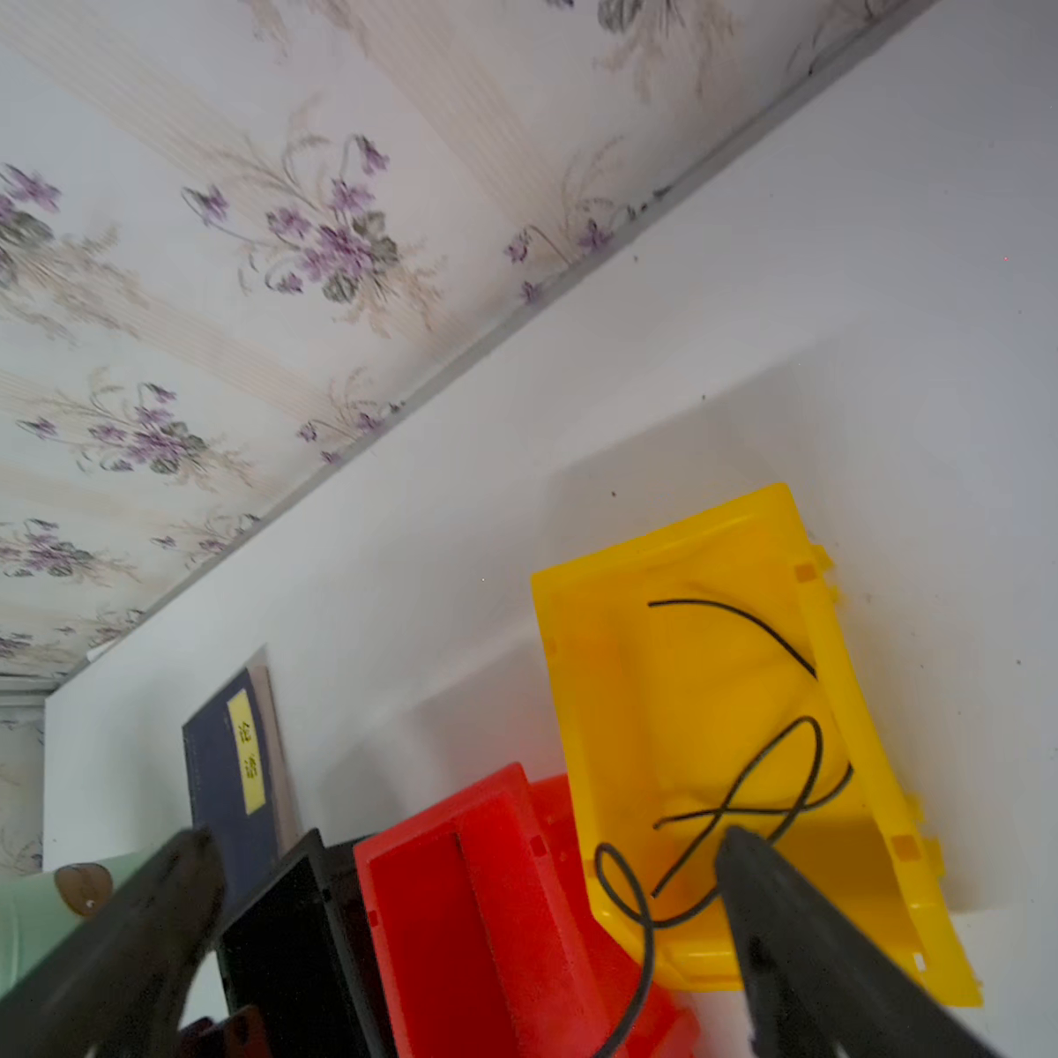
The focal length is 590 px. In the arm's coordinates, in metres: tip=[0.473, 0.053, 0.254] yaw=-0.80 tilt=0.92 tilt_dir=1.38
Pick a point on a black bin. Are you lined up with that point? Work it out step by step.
Black bin: pixel (275, 975)
Where the gripper would land if lowered straight down: (763, 749)
Offset right in the picture ≈ -0.301 m
Offset up in the picture ≈ -0.149 m
Picture right, in the arm's axes = (cos(yaw), sin(yaw)) = (cos(-0.80), sin(-0.80)) = (0.697, -0.717)
Picture up, in the arm's axes = (-sin(yaw), cos(yaw)) = (0.717, 0.697)
Move = offset right * picture right + offset up * picture up = -0.301 * (0.697, -0.717) + (-0.149) * (0.717, 0.697) = (-0.317, 0.112) m
Target = tip + move = (0.473, 0.053) + (-0.317, 0.112) = (0.156, 0.165) m
Length of the move = sqrt((-0.317)^2 + 0.112^2) = 0.336 m
Lined up (within 0.02 m)? 0.336 >= 0.02, so no
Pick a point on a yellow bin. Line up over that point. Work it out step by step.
Yellow bin: pixel (681, 689)
Where the gripper would land if lowered straight down: (763, 749)
Offset right in the picture ≈ -0.036 m
Offset up in the picture ≈ 0.026 m
Picture right, in the arm's axes = (cos(yaw), sin(yaw)) = (cos(-0.80), sin(-0.80)) = (0.697, -0.717)
Picture up, in the arm's axes = (-sin(yaw), cos(yaw)) = (0.717, 0.697)
Move = offset right * picture right + offset up * picture up = -0.036 * (0.697, -0.717) + 0.026 * (0.717, 0.697) = (-0.006, 0.044) m
Target = tip + move = (0.473, 0.053) + (-0.006, 0.044) = (0.467, 0.097) m
Length of the move = sqrt((-0.006)^2 + 0.044^2) = 0.044 m
Lined up to begin with (within 0.02 m)? 0.044 >= 0.02, so no
